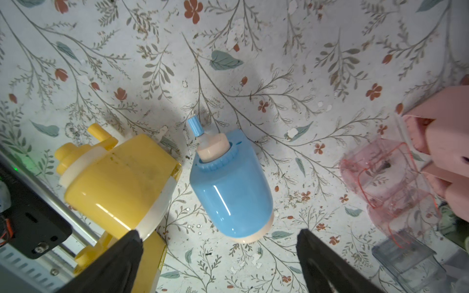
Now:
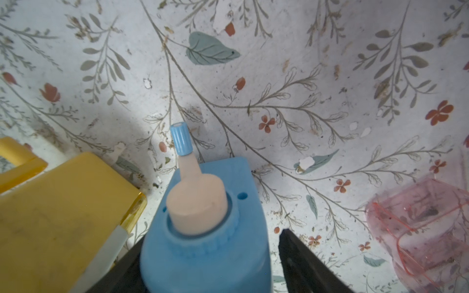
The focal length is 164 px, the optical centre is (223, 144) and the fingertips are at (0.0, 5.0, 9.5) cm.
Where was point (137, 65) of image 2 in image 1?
[179, 73]
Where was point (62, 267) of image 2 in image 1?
[150, 187]
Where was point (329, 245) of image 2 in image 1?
[317, 199]
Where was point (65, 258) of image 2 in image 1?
[151, 183]
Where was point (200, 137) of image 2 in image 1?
[219, 119]
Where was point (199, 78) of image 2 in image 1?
[217, 79]
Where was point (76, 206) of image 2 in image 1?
[147, 160]
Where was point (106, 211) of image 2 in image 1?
[162, 166]
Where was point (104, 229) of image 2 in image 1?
[164, 175]
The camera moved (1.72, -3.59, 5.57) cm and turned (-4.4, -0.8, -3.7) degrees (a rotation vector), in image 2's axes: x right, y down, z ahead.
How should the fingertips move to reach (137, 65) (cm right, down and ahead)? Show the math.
Match in image 1: (179, 73)
Lens distortion: small
Corrected for the turn = (179, 73) rotated by (4.4, 0.8, 3.7) degrees = (185, 55)
Disparity in x = 185 - 137 = 48 px
Pixels from centre = 185 - 223 = -38 px
Depth = (focal length * move right - pixels from centre * move ahead) / disparity = (164 * 1.72 - (-38) * 5.57) / 48 = (282.08 - (-211.66)) / 48 = 493.74 / 48 = 10.3 cm
Right of the camera: about -5.3 cm
Down from the camera: about -4.7 cm
Offset = (right, down, depth) - fingertips = (-5.3, -4.7, 10.3) - (0.0, 5.0, 9.5) = (-5.3, -9.7, 0.8) cm
Between the fingers? no
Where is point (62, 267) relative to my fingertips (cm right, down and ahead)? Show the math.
Match in image 1: (150, 187)
Lens distortion: small
Corrected for the turn = (150, 187) rotated by (4.4, 0.8, 3.7) degrees = (152, 169)
Disparity in y = 169 - 267 = -98 px
Pixels from centre = 169 - 144 = 25 px
Depth = (focal length * move down - pixels from centre * move ahead) / disparity = (164 * (-3.59) - 25 * 5.57) / (-98) = (-588.76 - 139.25) / (-98) = -728.01 / (-98) = 7.4 cm
Right of the camera: about -7.3 cm
Down from the camera: about 5.2 cm
Offset = (right, down, depth) - fingertips = (-7.3, 5.2, 7.4) - (0.0, 5.0, 9.5) = (-7.3, 0.2, -2.1) cm
Between the fingers? no
